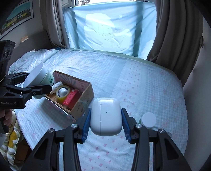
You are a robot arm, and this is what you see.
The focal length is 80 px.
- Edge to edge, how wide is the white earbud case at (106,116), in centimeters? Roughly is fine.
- Best guess: 4 centimeters.
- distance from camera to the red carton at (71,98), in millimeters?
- Estimated at 361 millimeters.
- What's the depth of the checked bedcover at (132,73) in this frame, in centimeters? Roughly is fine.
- 50 centimeters.
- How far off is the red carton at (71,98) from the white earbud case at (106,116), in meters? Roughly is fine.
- It comes to 0.31 meters.
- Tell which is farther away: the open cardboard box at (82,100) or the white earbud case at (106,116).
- the open cardboard box
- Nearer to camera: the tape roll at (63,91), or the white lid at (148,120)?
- The closer one is the white lid.
